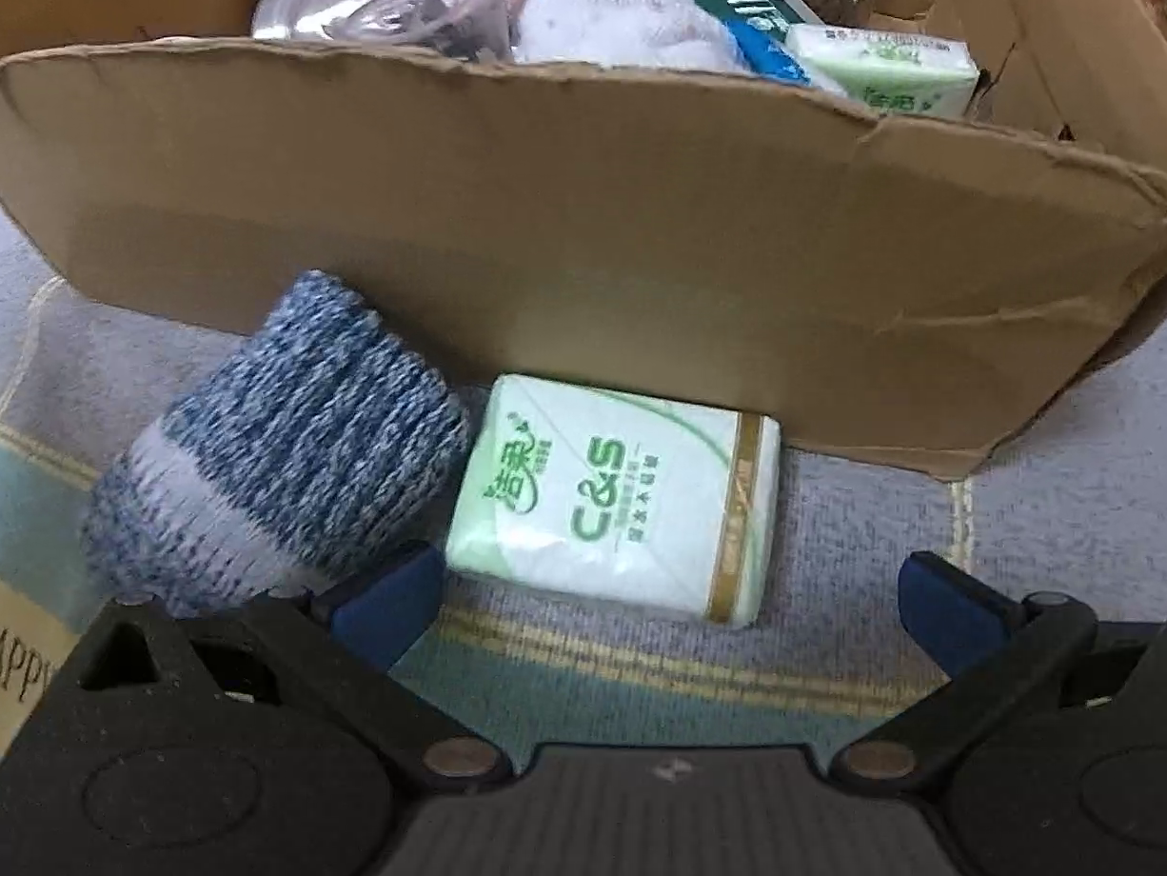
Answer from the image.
Operator: Tell me the width of the green-and-white tissue pack at pixel (622, 498) in the real world. Measure in m. Return JSON.
Robot: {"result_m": 0.044}
Operator: Along its longest axis, how long is the green-and-white tissue pack at pixel (622, 498)? Measure in m. Return JSON.
Robot: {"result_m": 0.065}
Operator: Tell me how far into the scene the blue knit sock roll at pixel (288, 441) sits, measured from the camera. Measure in m. Return JSON.
Robot: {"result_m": 0.116}
